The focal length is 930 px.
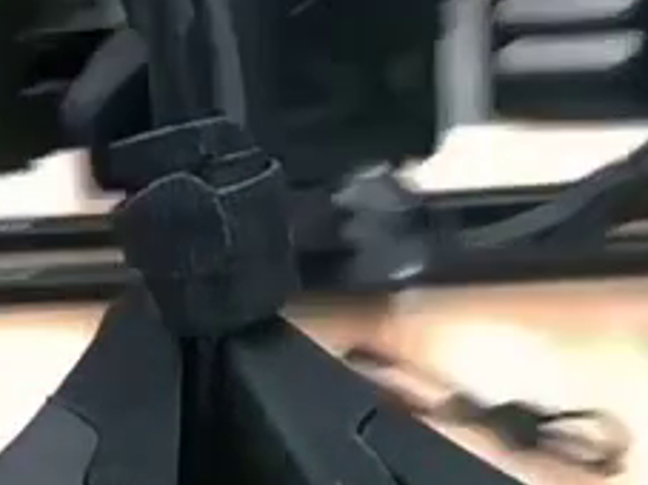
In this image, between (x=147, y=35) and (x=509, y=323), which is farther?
(x=509, y=323)

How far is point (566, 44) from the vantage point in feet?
0.541

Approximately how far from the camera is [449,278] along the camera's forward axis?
0.567m

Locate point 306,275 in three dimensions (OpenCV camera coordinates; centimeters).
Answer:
(-1.2, 1.9, 55.0)

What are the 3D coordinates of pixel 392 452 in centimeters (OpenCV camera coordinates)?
(0.4, 1.5, 7.0)

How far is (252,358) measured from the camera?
8.6cm

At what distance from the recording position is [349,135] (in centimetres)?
14.4

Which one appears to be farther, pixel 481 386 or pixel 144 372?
pixel 481 386

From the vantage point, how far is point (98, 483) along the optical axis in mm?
62

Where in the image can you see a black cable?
[161, 81]

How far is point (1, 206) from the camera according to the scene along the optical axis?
62.6 cm

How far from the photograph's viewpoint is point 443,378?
509mm

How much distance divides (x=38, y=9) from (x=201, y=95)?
75 millimetres

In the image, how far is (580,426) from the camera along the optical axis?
48.4cm

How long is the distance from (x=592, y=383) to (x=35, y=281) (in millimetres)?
308

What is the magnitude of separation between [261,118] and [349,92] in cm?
2.8

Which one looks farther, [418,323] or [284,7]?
[418,323]

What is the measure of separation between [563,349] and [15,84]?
42.8 centimetres
